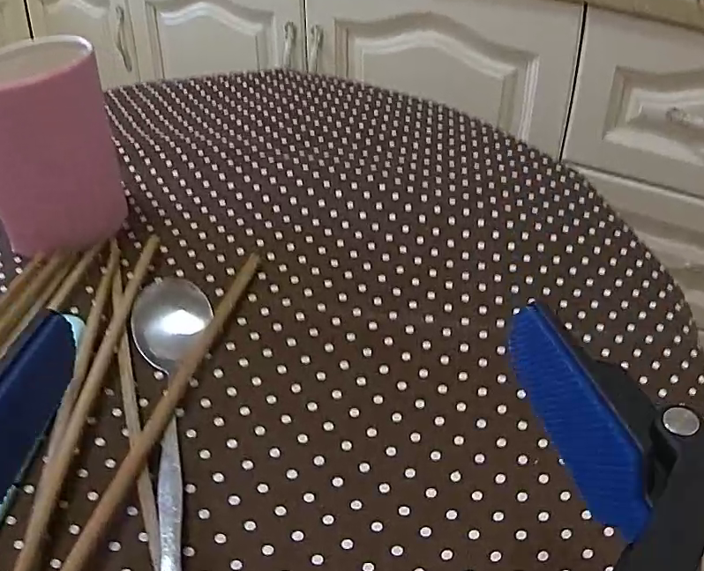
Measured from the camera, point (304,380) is 23 cm away.
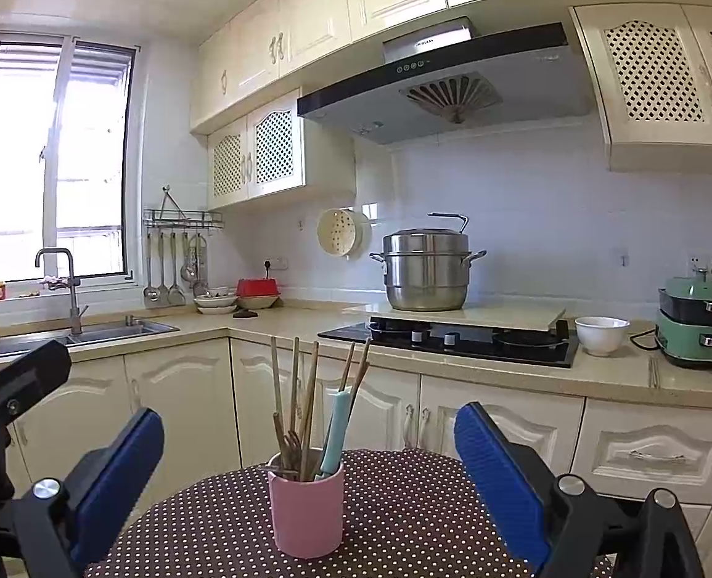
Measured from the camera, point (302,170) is 143 cm away.
